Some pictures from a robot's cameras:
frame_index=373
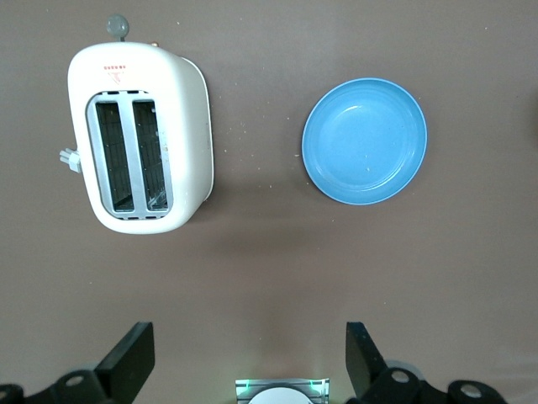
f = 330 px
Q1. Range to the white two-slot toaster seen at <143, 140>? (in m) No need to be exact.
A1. 0.39 m

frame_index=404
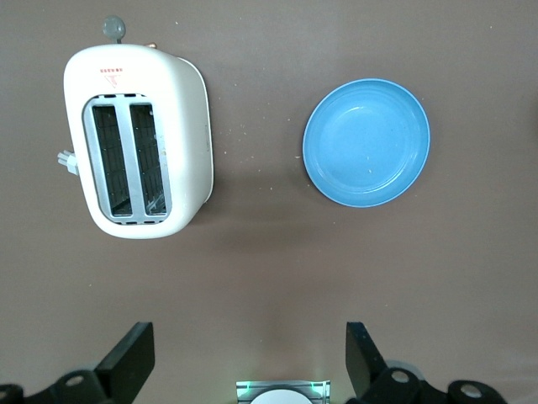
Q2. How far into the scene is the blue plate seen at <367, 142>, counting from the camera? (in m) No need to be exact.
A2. 0.52 m

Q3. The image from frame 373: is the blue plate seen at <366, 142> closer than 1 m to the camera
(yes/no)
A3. yes

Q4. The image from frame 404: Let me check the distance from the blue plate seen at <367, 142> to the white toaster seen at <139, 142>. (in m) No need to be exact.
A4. 0.34 m

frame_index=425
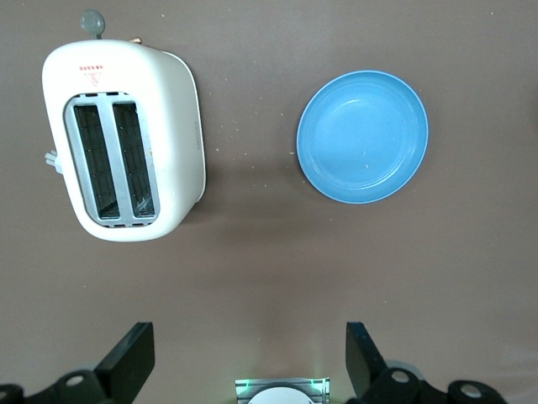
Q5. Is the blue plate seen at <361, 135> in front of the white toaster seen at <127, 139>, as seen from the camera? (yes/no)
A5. no

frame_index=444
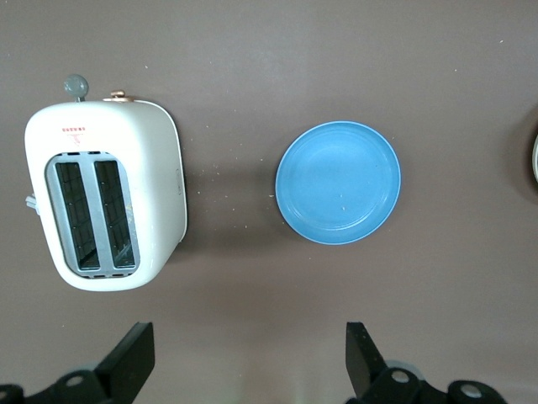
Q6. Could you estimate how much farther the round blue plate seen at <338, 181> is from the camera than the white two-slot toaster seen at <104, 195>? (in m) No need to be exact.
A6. 0.16 m

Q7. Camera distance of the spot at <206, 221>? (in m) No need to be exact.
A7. 0.54 m

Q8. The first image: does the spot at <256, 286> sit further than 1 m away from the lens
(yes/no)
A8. no

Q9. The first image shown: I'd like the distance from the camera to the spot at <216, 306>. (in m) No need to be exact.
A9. 0.62 m

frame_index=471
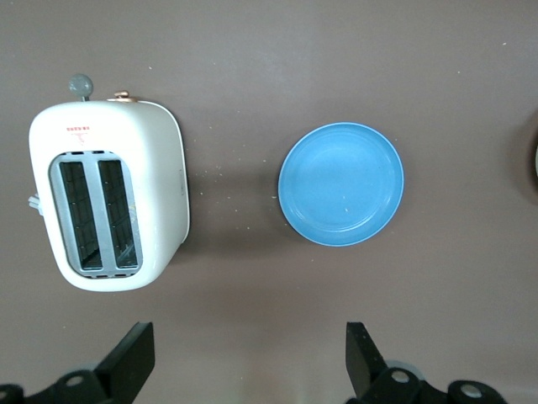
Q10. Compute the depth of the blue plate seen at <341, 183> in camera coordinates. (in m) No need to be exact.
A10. 0.53 m

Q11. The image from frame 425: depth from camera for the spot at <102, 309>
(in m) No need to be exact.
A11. 0.61 m

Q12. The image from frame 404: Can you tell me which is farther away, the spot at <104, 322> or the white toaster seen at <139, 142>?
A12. the spot at <104, 322>

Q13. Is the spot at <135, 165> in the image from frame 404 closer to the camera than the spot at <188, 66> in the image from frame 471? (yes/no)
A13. yes

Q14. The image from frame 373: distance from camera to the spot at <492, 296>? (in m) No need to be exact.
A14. 0.62 m

